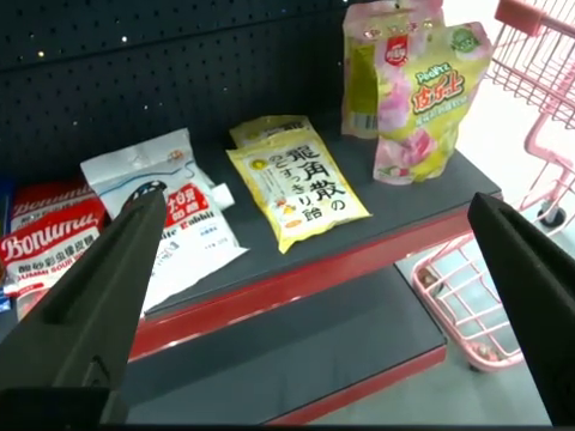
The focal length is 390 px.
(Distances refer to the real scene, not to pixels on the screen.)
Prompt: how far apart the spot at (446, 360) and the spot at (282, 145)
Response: 636 mm

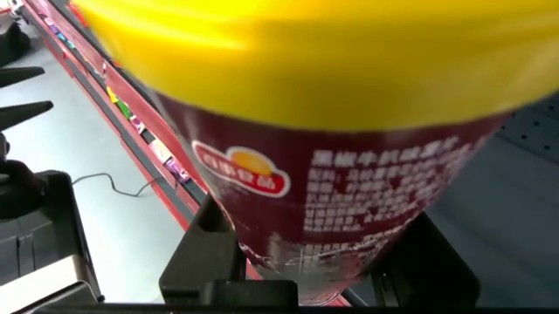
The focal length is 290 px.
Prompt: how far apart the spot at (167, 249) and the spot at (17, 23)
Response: 2360 mm

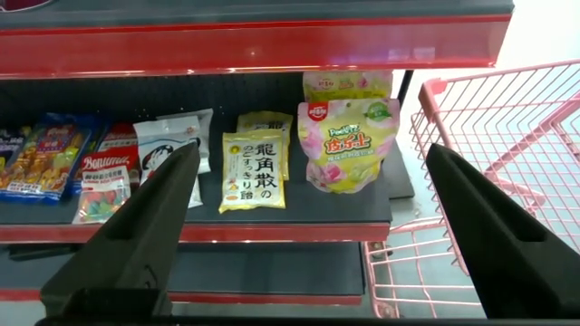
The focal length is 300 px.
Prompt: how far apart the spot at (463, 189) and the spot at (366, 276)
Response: 886 mm

